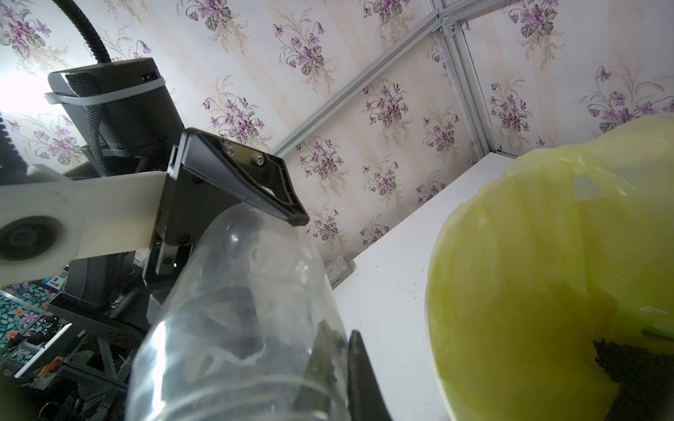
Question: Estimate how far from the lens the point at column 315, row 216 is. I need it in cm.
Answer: That's 74.1 cm.

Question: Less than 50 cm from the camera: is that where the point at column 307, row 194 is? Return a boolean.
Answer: False

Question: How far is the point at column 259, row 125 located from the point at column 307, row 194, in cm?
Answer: ~22.1 cm

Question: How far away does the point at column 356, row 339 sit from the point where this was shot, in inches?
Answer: 3.4 in from the camera.

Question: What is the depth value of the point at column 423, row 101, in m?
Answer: It's 0.671 m away.

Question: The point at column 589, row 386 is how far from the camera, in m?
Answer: About 0.271 m from the camera.

